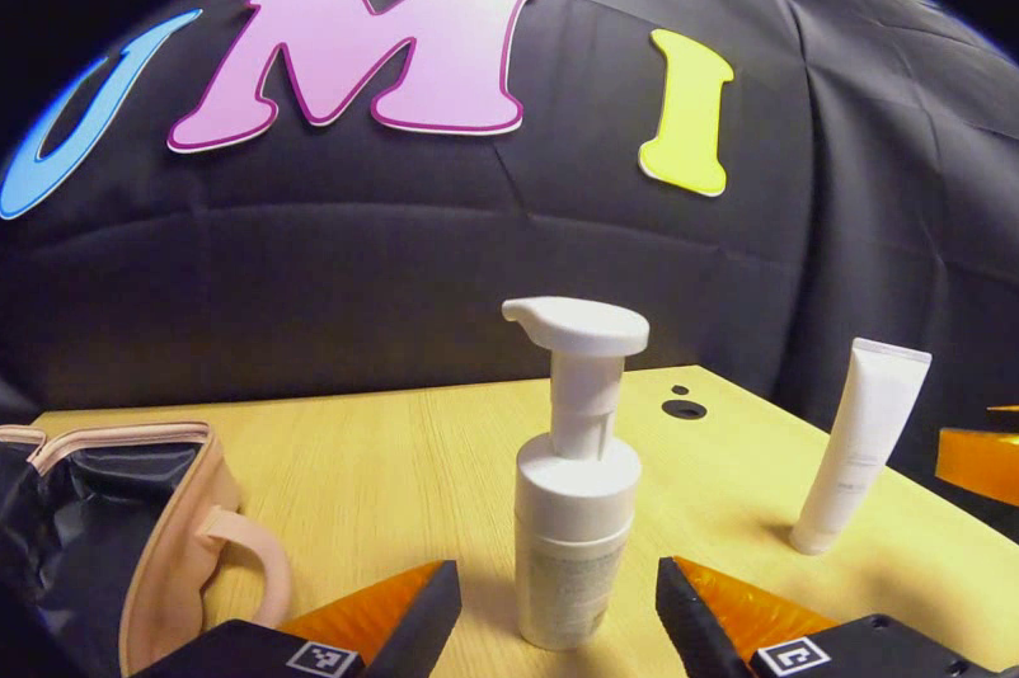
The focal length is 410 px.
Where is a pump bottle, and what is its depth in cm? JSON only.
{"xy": [572, 486], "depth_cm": 11.4}
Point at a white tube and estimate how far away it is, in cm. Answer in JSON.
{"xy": [862, 442], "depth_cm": 18.8}
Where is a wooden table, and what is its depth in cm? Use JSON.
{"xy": [403, 475], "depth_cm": 31.3}
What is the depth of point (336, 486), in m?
0.285
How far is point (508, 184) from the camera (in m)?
0.366
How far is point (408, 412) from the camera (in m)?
0.416
